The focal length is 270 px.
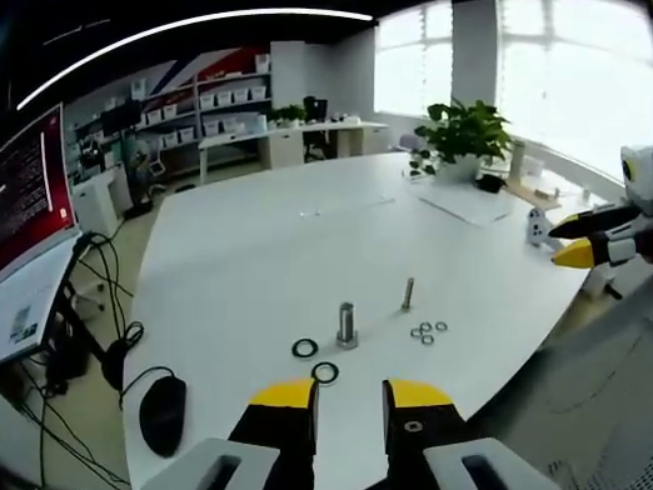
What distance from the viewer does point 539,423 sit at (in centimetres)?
18.2

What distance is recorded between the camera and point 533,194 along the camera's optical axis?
0.895 metres

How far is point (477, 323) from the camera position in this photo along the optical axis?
35.3cm

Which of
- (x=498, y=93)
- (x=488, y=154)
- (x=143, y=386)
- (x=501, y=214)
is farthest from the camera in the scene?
(x=498, y=93)

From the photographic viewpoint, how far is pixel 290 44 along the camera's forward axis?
426.7cm

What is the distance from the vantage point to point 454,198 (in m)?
0.812

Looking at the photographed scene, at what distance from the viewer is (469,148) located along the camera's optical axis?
874mm

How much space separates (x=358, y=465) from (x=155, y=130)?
576.4 cm

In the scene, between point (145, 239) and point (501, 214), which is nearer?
point (501, 214)

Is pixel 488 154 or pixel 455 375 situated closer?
pixel 455 375

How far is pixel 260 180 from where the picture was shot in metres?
1.051

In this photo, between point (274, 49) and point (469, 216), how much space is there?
545.9 cm

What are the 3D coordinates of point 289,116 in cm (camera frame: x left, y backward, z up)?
(50.7, -318.6, 169.3)

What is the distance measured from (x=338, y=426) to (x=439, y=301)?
262mm

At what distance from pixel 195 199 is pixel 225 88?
4682mm

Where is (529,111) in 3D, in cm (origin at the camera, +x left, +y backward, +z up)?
(-193.0, -176.8, 136.4)

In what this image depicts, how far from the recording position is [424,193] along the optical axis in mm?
846

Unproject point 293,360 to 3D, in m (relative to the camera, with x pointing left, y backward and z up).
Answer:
(0.046, -0.326, -0.152)

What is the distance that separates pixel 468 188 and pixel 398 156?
0.546 meters

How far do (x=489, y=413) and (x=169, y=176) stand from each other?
18.103 feet

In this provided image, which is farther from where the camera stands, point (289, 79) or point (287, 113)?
point (289, 79)

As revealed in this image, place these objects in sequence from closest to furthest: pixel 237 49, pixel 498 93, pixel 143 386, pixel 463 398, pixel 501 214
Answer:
pixel 463 398 → pixel 143 386 → pixel 501 214 → pixel 498 93 → pixel 237 49

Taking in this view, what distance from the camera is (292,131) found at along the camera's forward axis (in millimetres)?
2904
